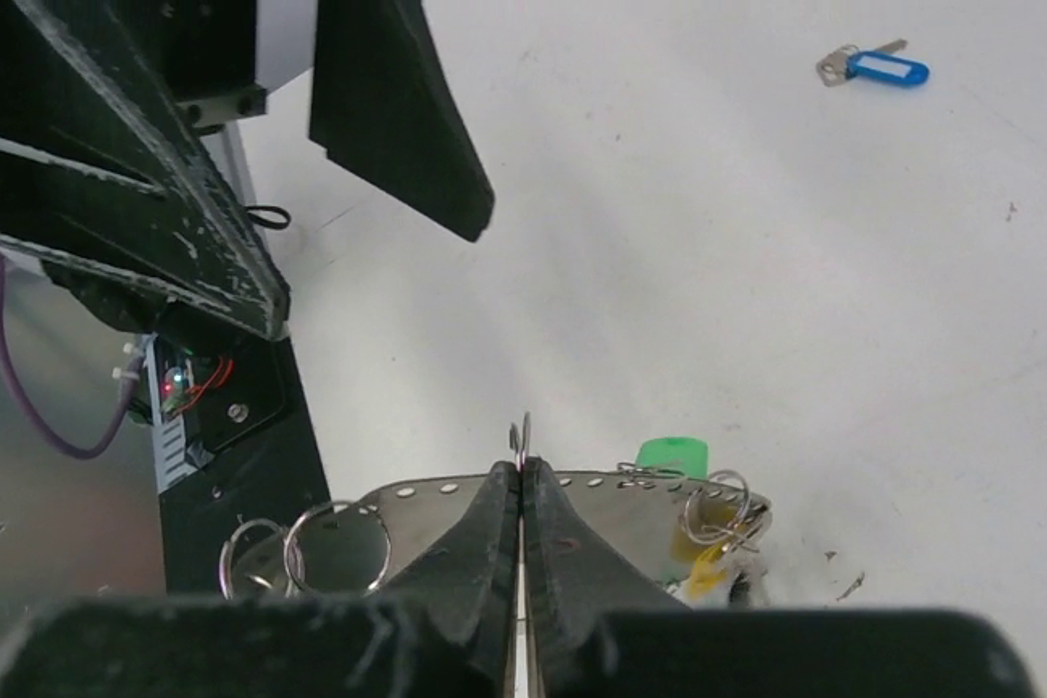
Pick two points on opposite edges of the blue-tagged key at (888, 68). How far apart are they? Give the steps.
True span ≈ 4.7 cm
Edges: (847, 61), (928, 76)
Apparent span = √((928 − 847)² + (76 − 61)²) = 82 px
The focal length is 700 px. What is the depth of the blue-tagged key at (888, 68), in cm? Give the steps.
Distance from the camera = focal length × true span / apparent span = 700 × 4.7 / 82 = 40.1 cm
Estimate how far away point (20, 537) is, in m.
0.514
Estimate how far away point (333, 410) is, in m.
0.460
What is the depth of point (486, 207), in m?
0.212
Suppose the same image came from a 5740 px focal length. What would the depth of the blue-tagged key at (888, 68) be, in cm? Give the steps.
Distance from the camera = focal length × true span / apparent span = 5740 × 4.7 / 82 = 329.0 cm
